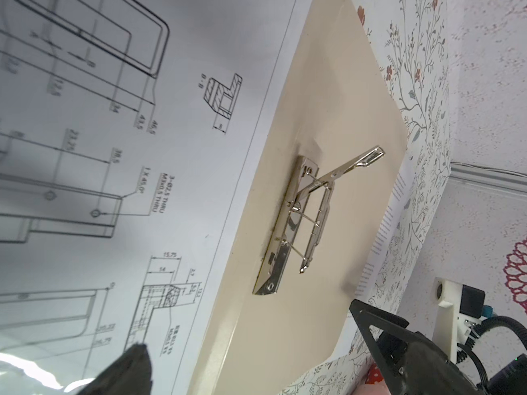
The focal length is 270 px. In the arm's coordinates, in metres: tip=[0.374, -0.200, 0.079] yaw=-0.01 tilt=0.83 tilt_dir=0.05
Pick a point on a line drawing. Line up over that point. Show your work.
Line drawing: at (64, 23)
Going straight down, the gripper lands at: (173, 270)
Gap right in the image ~ -0.019 m
Gap up in the image ~ 0.100 m
Image right, in the arm's axes = (cos(yaw), sin(yaw)) = (cos(-0.01), sin(-0.01)) = (1.000, -0.010)
Image up, in the arm's axes = (-sin(yaw), cos(yaw)) = (0.010, 1.000)
Move = gap right * image right + gap up * image up = -0.019 * (1.000, -0.010) + 0.100 * (0.010, 1.000) = (-0.018, 0.100) m
New position = tip + move = (0.374, -0.200) + (-0.018, 0.100) = (0.356, -0.100) m
Distance to move = sqrt((-0.018)**2 + 0.100**2) = 0.102 m
Lined up already (within 0.02 m)? 0.102 >= 0.02, so no
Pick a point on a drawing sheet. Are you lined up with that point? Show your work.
Drawing sheet: at (101, 83)
Going straight down, the gripper lands at: (173, 270)
Gap right in the image ~ -0.013 m
Gap up in the image ~ 0.083 m
Image right, in the arm's axes = (cos(yaw), sin(yaw)) = (cos(-0.01), sin(-0.01)) = (1.000, -0.010)
Image up, in the arm's axes = (-sin(yaw), cos(yaw)) = (0.010, 1.000)
Move = gap right * image right + gap up * image up = -0.013 * (1.000, -0.010) + 0.083 * (0.010, 1.000) = (-0.012, 0.083) m
New position = tip + move = (0.374, -0.200) + (-0.012, 0.083) = (0.362, -0.117) m
Distance to move = sqrt((-0.012)**2 + 0.083**2) = 0.084 m
Lined up (within 0.02 m)? 0.084 >= 0.02, so no
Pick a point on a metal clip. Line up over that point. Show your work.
Metal clip: at (296, 195)
Going straight down, the gripper lands at: (173, 270)
Gap right in the image ~ 0.095 m
Gap up in the image ~ 0.012 m
Image right, in the arm's axes = (cos(yaw), sin(yaw)) = (cos(-0.01), sin(-0.01)) = (1.000, -0.010)
Image up, in the arm's axes = (-sin(yaw), cos(yaw)) = (0.010, 1.000)
Move = gap right * image right + gap up * image up = 0.095 * (1.000, -0.010) + 0.012 * (0.010, 1.000) = (0.095, 0.011) m
New position = tip + move = (0.374, -0.200) + (0.095, 0.011) = (0.469, -0.189) m
Distance to move = sqrt(0.095**2 + 0.011**2) = 0.096 m
Lined up already (within 0.02 m)? 0.096 >= 0.02, so no
